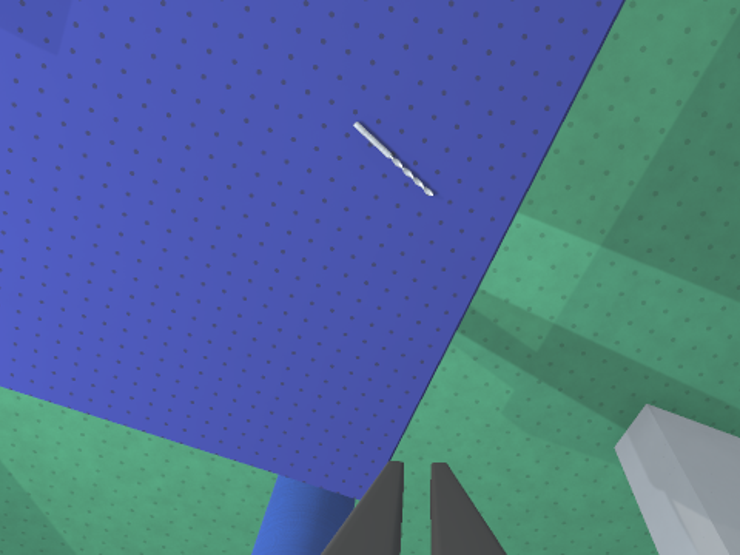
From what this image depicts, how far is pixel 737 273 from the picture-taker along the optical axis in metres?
1.118

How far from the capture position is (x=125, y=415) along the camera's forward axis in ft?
1.347

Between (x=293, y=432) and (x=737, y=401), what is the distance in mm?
1267

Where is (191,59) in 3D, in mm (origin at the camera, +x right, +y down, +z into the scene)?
(-93, -115, 300)

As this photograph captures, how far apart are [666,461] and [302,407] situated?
105.1 cm

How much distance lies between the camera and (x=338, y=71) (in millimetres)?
294

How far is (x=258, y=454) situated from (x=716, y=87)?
3.361 feet

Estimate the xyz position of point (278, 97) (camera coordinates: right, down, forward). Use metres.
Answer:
(-0.049, -0.097, 0.303)

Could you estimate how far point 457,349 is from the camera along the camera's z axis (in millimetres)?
1266

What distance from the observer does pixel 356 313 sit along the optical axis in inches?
14.01

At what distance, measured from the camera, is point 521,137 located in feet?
0.978

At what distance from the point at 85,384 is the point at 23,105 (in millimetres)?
187

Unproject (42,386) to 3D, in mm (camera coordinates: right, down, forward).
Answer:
(-227, 76, 406)

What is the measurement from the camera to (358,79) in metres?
0.295

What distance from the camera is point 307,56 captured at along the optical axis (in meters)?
0.293

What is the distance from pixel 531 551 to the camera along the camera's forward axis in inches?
60.00

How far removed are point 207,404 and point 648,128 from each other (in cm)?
96.3
